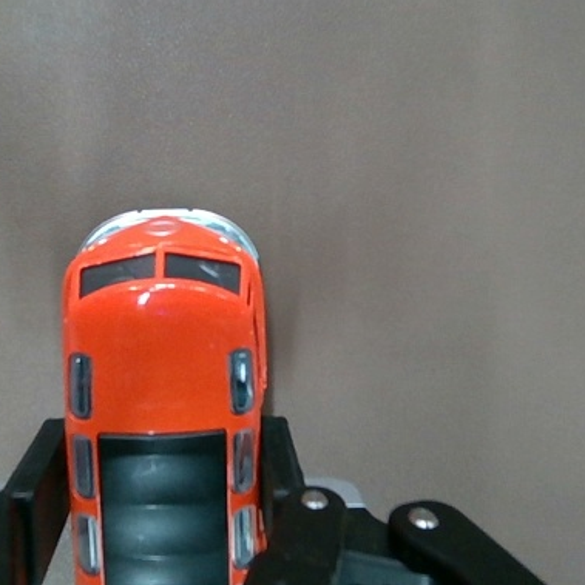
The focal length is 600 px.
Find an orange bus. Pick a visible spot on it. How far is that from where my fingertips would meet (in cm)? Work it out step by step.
Where the fingertips would meet: at (166, 449), depth: about 16.4 cm
Orange bus: at (162, 292), depth: about 12.4 cm
Ahead = object depth - fingertip depth = 12.4 - 16.4 = -4.0 cm
Right of the fingertips: about 0.2 cm
Down from the fingertips: about -4.8 cm
Straight-line distance = sqrt(ahead^2 + right^2 + down^2) = sqrt((-4.0)^2 + 0.2^2 + (-4.8)^2) = 6.3 cm
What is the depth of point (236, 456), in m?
0.127
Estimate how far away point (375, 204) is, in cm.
17.4
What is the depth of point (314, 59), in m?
0.169
